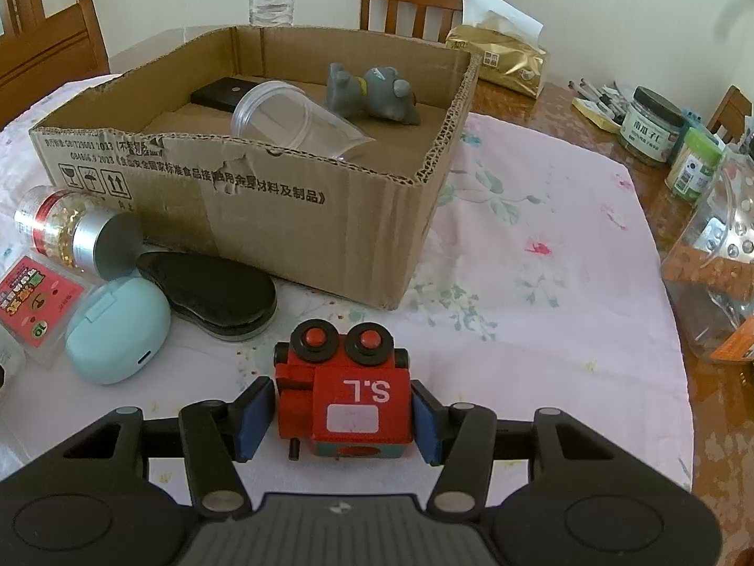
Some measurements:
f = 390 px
The width of the red toy train is 46 mm.
Going straight from the cardboard box at (342, 229) to the silver lid at (109, 238) covers 122 mm.
Relative to the camera, the cardboard box at (342, 229) sits at a depth of 155 mm.
Comparing the silver lid and the red toy train, the smaller distance from the camera belongs to the red toy train.
